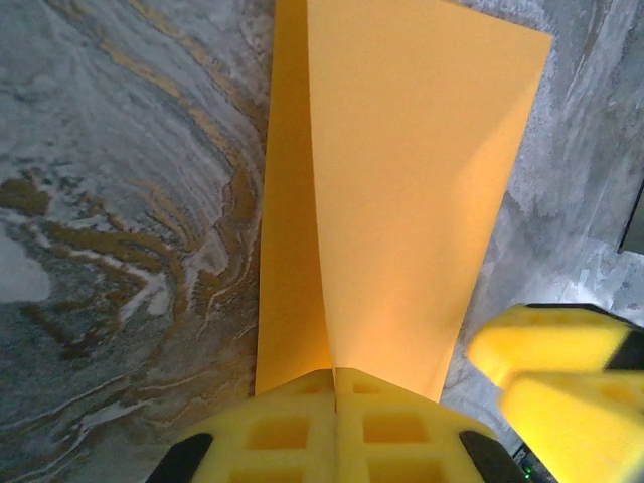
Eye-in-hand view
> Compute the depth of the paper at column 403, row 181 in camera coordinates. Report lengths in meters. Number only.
0.101
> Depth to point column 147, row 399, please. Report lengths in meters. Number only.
0.073
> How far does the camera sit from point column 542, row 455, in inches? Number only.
4.7
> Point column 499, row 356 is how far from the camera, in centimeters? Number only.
16.0
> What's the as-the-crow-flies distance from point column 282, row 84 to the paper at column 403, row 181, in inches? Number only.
1.7
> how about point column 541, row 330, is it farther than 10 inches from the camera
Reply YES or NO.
NO.
